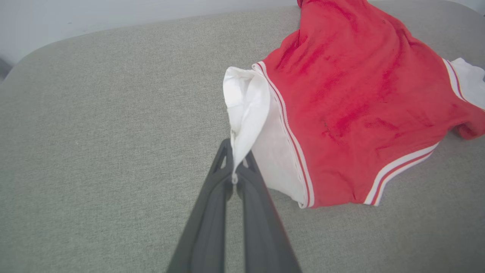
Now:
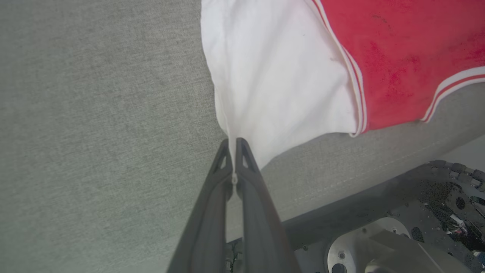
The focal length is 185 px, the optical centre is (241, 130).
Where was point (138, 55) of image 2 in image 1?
[169, 210]
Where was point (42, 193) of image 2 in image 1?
out of view
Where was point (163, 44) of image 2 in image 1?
[188, 203]
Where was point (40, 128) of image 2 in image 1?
[90, 261]
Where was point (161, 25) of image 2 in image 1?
[188, 188]
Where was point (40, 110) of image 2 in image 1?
[93, 246]
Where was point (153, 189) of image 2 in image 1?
out of view
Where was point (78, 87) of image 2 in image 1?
[123, 231]
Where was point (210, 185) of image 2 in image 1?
on the gripper
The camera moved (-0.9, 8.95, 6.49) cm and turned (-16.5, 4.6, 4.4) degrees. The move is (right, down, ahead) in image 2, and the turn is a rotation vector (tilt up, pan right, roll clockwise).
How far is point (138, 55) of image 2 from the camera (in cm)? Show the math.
Match in image 1: (169, 210)
Lens distortion: small
Corrected for the turn = (169, 210) rotated by (16.5, -4.6, -4.4) degrees = (162, 159)
Disparity in y = 159 - 55 = 104 px
Pixels from centre = 159 - 130 = 29 px
Depth = (focal length * move down - pixels from centre * move ahead) / disparity = (185 * 8.95 - 29 * 6.49) / 104 = (1655.75 - 188.21) / 104 = 1467.54 / 104 = 14.1 cm
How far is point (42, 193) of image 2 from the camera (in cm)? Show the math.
Match in image 1: out of view, so can't triangulate
Estimated depth: about 12.6 cm
